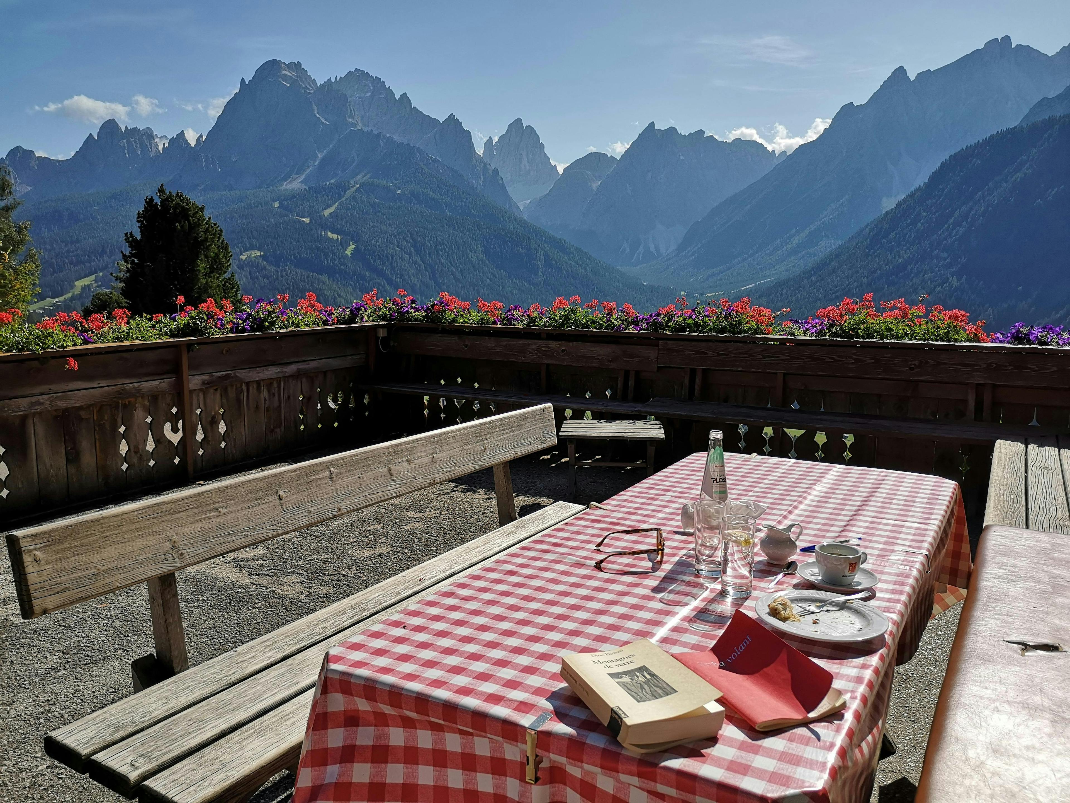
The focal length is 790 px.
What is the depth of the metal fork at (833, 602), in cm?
162.3
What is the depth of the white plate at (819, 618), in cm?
154.0
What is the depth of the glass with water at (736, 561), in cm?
171.1
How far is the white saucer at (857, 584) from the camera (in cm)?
176.6
